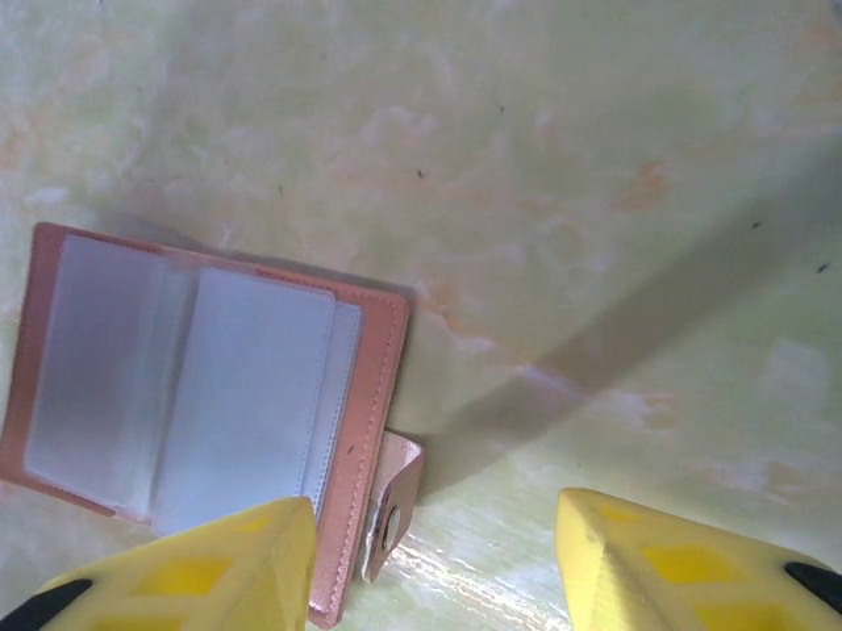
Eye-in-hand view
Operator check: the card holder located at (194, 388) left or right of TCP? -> For the card holder located at (194, 388), it's left.
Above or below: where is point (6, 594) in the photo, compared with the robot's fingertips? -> In the photo, point (6, 594) is below the robot's fingertips.
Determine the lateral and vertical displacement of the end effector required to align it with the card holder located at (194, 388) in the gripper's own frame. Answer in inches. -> The gripper should go 3.2 inches left and 1.0 inches down.
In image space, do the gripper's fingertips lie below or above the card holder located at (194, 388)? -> The gripper's fingertips appear below the card holder located at (194, 388) in the shot.
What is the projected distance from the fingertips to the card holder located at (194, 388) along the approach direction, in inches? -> About 3.2 inches along the axis.
